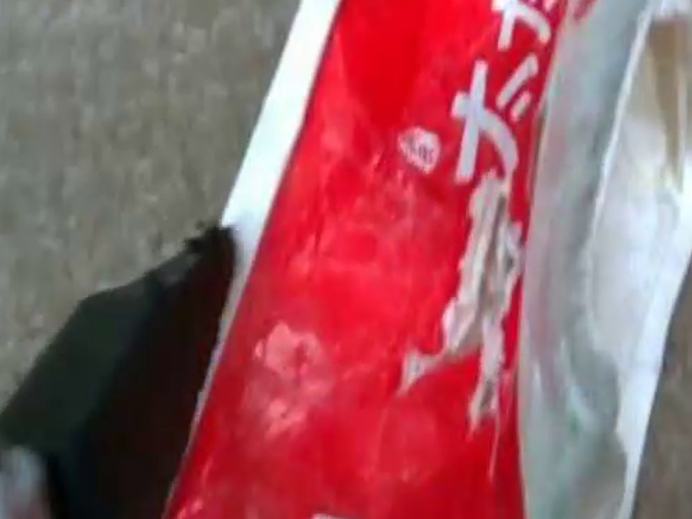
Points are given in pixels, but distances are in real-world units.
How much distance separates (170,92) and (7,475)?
89mm

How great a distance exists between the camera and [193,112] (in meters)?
0.152

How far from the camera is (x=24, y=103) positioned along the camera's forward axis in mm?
153

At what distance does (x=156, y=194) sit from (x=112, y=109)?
0.72 inches

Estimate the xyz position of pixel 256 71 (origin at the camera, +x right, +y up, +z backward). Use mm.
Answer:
(-19, 31, -154)

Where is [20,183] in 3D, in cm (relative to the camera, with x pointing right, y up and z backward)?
(-6.7, 1.2, -14.9)

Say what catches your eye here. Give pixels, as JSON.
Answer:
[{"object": "crumpled red-and-white wrapper", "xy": [423, 292]}]

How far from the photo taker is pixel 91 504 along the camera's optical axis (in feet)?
0.279

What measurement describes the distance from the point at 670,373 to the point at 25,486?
117 mm

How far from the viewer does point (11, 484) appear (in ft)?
0.249

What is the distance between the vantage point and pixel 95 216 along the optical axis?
146 mm

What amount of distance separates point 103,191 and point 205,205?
21 millimetres

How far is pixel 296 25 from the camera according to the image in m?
0.149

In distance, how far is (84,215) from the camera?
5.78 inches

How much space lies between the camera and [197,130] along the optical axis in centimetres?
15.1
